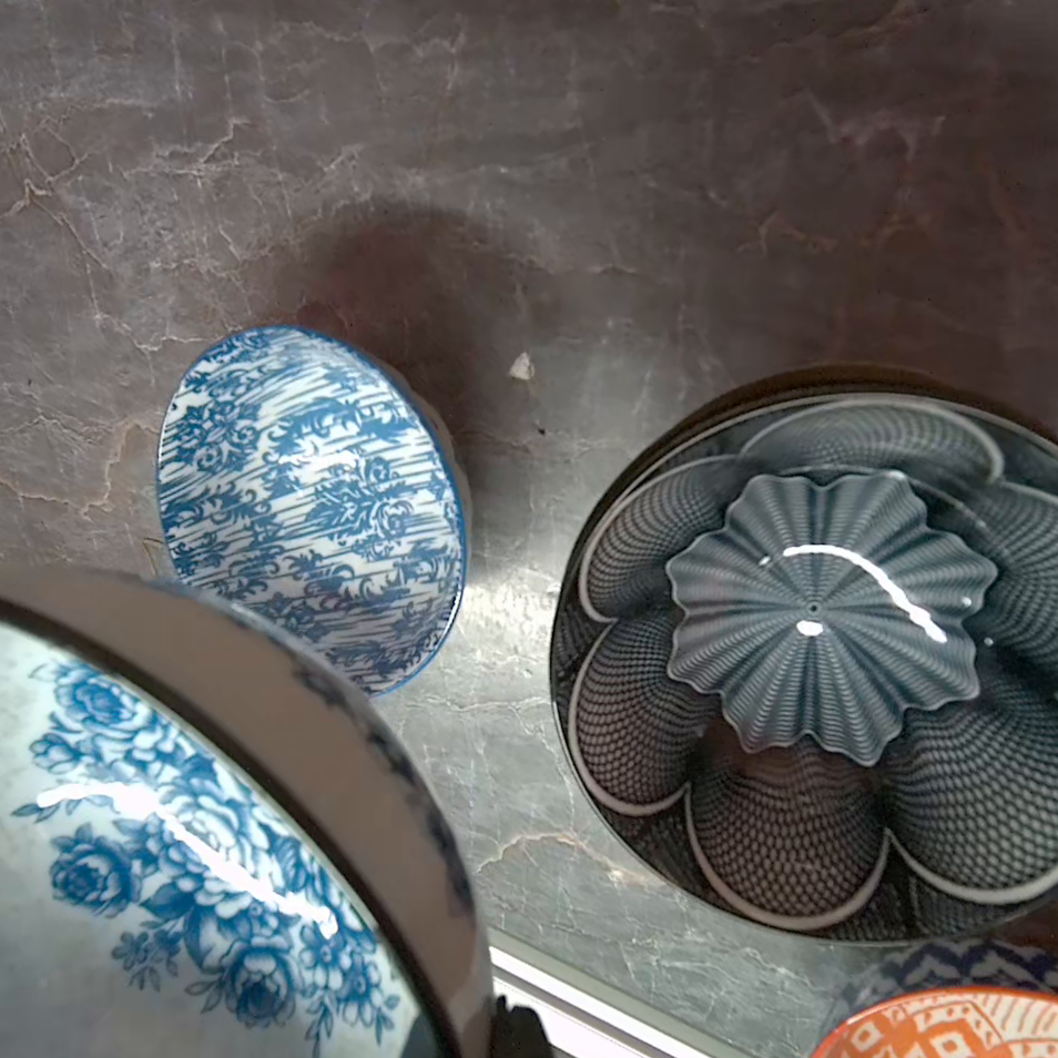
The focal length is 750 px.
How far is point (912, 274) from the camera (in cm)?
20.8
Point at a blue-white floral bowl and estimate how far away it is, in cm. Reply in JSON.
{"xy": [77, 838], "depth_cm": 14.1}
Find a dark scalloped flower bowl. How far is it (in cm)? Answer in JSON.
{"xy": [868, 677], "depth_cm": 18.9}
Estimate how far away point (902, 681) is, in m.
0.18
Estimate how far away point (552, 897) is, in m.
0.33
